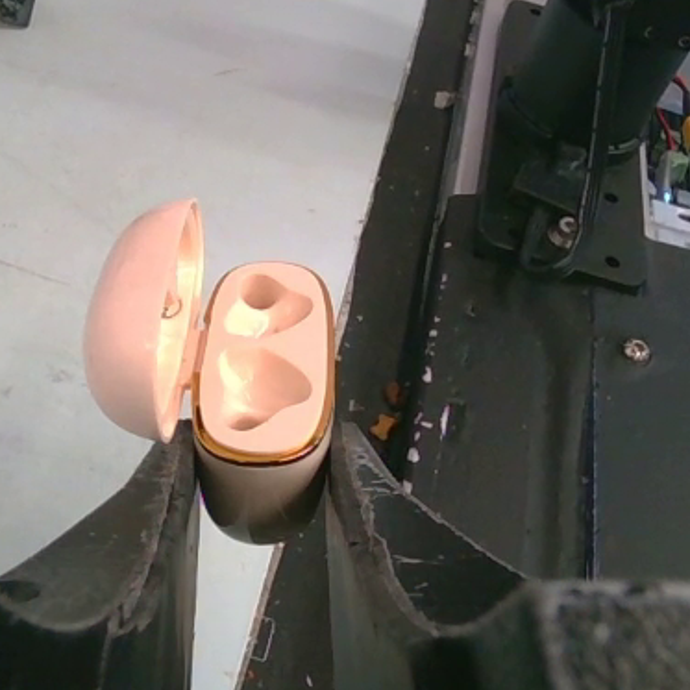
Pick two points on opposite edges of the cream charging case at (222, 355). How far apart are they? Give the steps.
True size ≈ 4.7 cm
Opposite edges: (113, 246), (322, 455)
Size in the image = √((322 − 113)² + (455 − 246)²) = 296 px
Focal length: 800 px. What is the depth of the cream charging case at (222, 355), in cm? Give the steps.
Distance from the camera = focal length × true size ÷ size in the image = 800 × 4.7 ÷ 296 = 12.7 cm
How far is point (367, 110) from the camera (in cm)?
37.1
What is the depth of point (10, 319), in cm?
26.6
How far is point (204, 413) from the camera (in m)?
0.123
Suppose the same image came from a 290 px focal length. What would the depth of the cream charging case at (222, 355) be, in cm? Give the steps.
Distance from the camera = focal length × true size ÷ size in the image = 290 × 4.7 ÷ 296 = 4.6 cm
